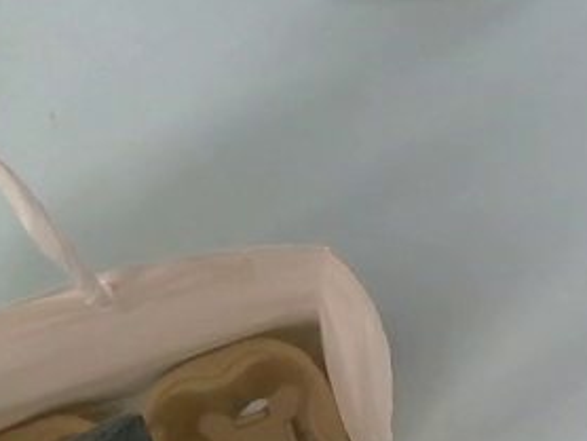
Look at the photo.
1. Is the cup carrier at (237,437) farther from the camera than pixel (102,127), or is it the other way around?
pixel (102,127)
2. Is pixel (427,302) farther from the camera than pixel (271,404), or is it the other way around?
pixel (427,302)
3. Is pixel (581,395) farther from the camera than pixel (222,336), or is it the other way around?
pixel (581,395)
